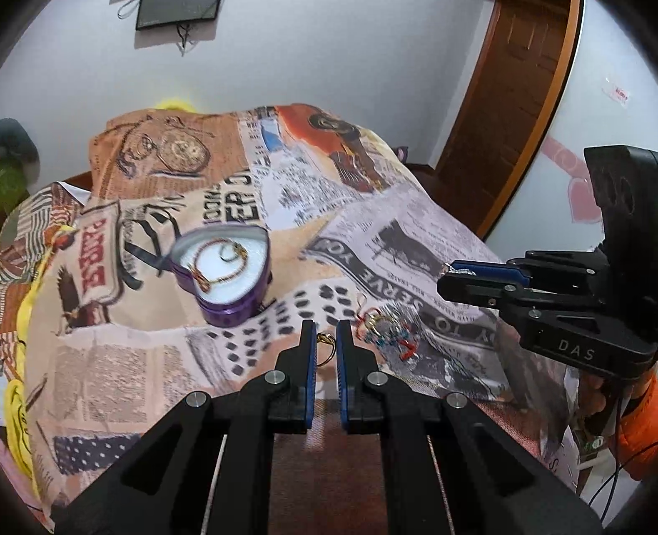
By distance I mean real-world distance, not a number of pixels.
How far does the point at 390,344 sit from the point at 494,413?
97 millimetres

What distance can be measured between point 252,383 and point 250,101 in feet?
4.846

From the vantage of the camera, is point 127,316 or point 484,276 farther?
point 127,316

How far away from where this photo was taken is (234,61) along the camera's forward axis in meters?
0.915

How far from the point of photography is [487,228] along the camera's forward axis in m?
1.173

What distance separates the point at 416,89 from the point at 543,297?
6.530ft

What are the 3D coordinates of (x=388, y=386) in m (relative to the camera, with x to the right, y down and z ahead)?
(0.019, 0.039, 0.076)

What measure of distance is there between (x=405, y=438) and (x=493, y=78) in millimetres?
2285

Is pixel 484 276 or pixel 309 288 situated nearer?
pixel 484 276

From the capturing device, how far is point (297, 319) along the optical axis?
189 millimetres

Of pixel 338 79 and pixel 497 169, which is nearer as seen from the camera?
pixel 338 79

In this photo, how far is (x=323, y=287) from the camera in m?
0.214

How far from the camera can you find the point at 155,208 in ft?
0.978

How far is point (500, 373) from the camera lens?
0.149 m

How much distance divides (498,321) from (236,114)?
2.826ft

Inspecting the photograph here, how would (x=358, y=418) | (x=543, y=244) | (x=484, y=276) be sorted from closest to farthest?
(x=358, y=418) < (x=484, y=276) < (x=543, y=244)

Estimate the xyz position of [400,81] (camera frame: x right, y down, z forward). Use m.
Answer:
(0.496, -1.290, 1.385)

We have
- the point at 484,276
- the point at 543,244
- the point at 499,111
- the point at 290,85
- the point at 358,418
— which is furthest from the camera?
the point at 499,111

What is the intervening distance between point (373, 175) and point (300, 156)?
0.170 m

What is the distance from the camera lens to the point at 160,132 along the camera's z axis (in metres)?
0.414

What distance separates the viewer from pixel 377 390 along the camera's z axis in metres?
0.074

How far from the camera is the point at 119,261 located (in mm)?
207

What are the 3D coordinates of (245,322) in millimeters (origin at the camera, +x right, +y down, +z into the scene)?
(-74, 49, 215)
